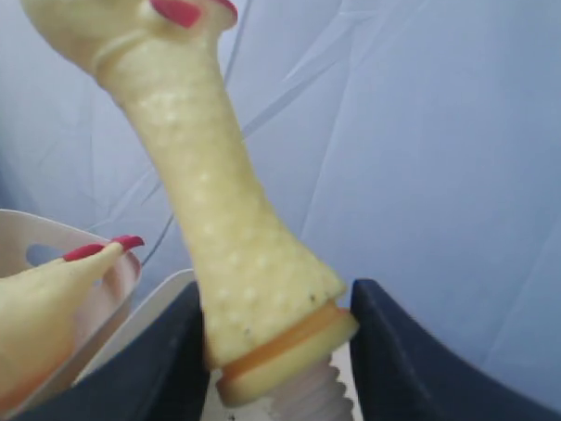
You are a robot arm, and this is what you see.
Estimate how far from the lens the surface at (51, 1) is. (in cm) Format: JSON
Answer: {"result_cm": 11.0}
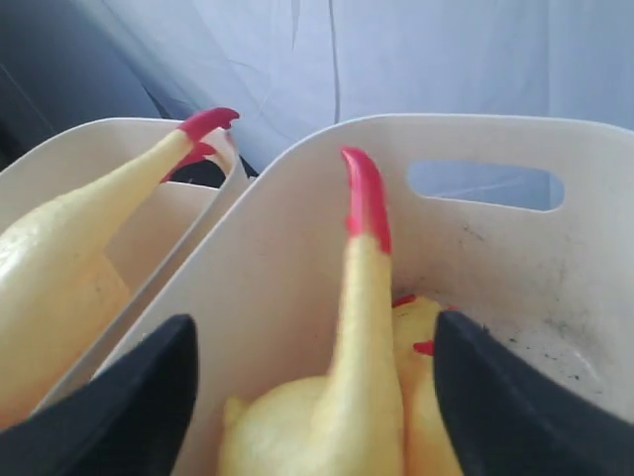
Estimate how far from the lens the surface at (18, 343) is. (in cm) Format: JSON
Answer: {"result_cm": 17.3}
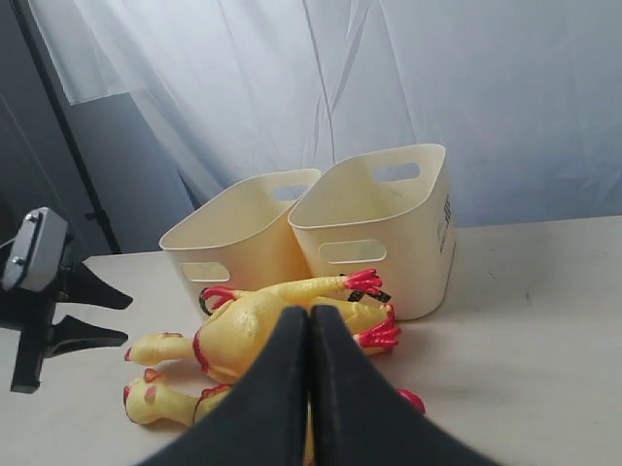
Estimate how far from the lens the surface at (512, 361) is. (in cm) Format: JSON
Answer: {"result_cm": 46.6}
